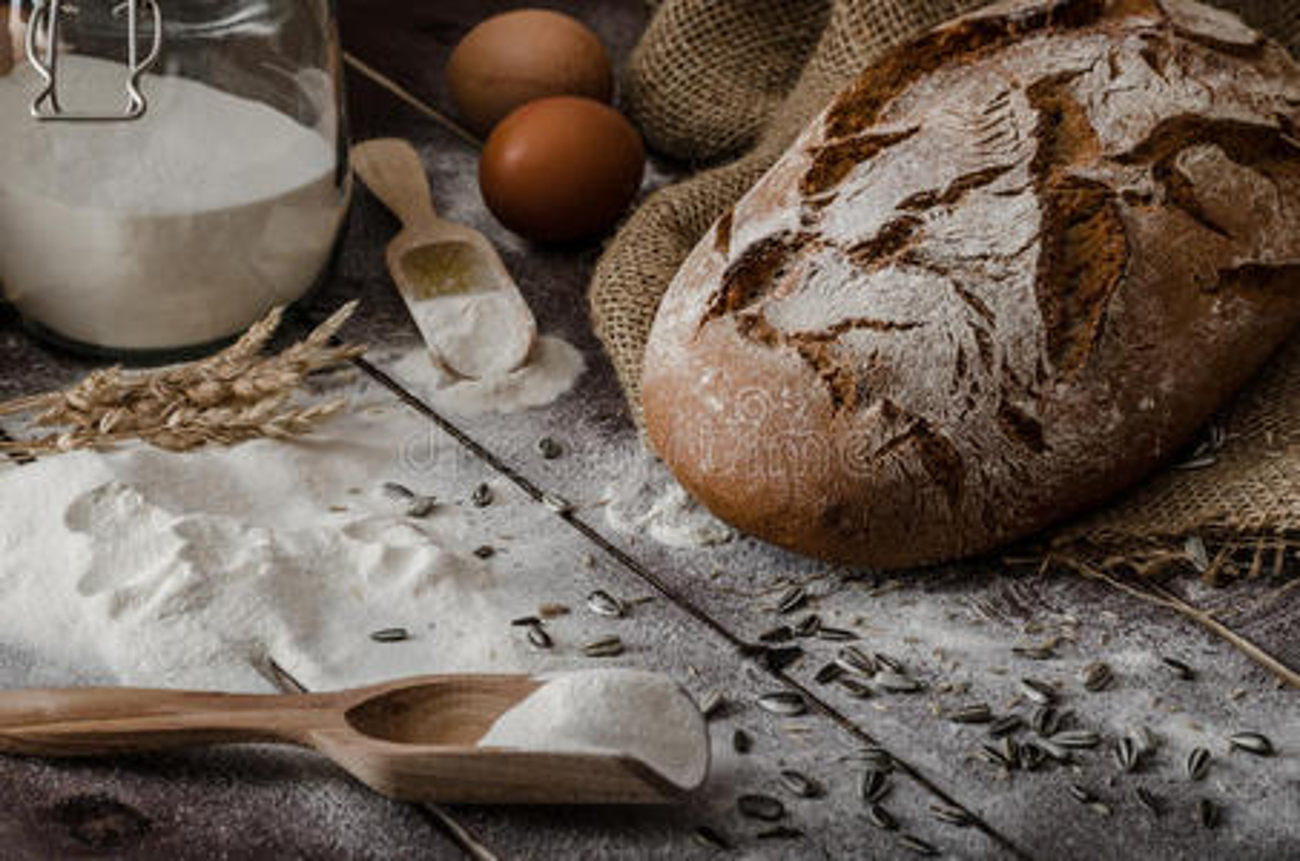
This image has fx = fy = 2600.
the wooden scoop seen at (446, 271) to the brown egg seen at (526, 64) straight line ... 10.4 centimetres.
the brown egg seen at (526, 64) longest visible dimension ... 5.5 centimetres.
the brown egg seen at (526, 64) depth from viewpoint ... 89.2 centimetres.
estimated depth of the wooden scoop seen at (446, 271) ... 82.3 centimetres.
